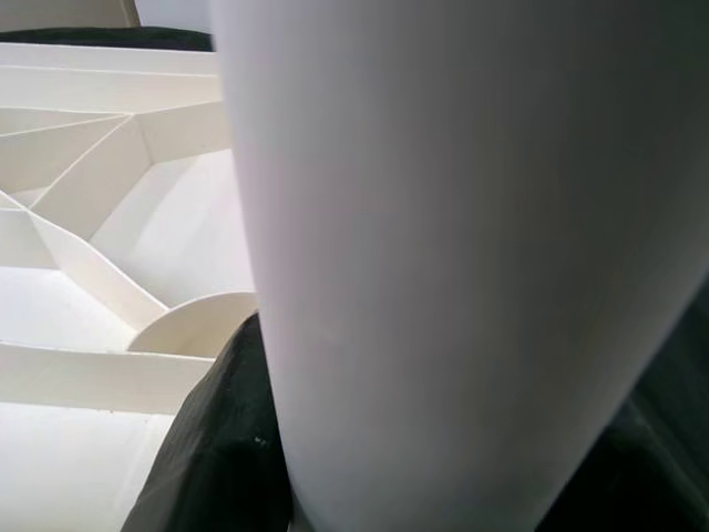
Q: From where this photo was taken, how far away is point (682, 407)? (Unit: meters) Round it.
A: about 0.07 meters
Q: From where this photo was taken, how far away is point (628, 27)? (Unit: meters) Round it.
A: about 0.04 meters
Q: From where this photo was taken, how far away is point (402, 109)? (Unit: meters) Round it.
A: about 0.04 meters
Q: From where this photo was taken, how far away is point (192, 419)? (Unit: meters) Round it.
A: about 0.06 meters
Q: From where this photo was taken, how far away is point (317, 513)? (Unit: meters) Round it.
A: about 0.06 meters
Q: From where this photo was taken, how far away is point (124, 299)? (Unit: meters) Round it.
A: about 0.22 meters
